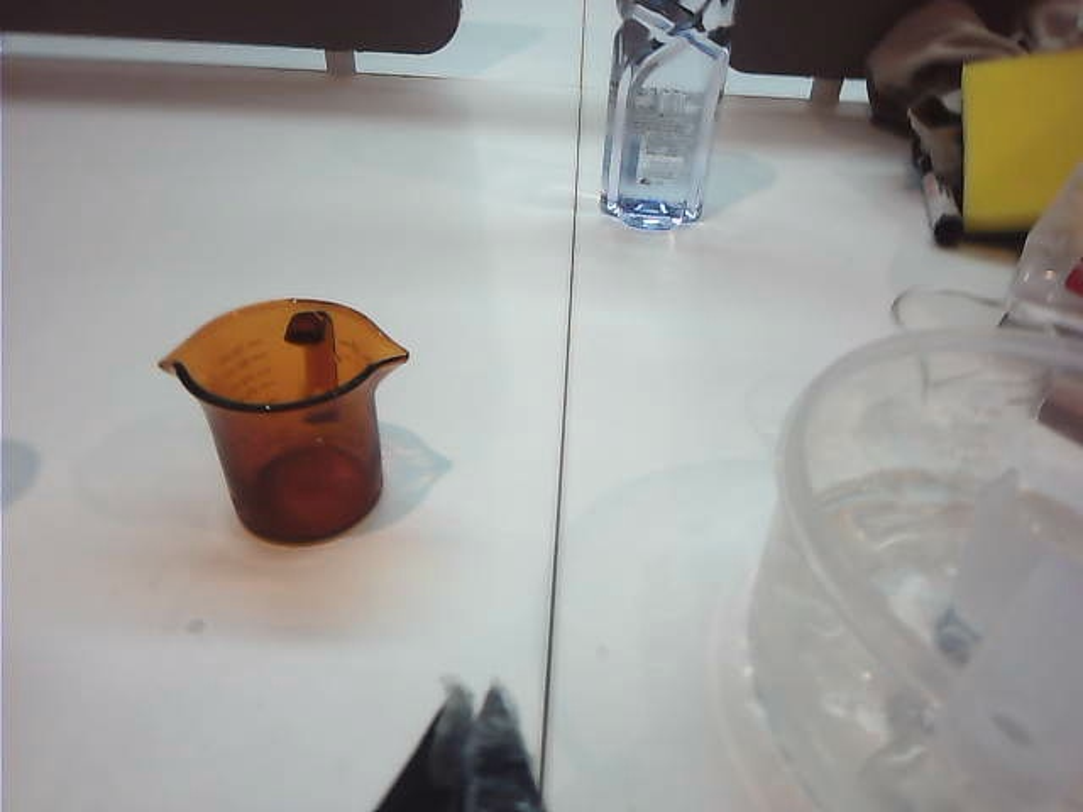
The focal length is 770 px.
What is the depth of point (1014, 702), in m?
0.131
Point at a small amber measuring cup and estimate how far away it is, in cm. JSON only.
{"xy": [283, 373], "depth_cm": 26.3}
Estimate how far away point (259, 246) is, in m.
0.411
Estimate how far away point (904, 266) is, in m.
0.428
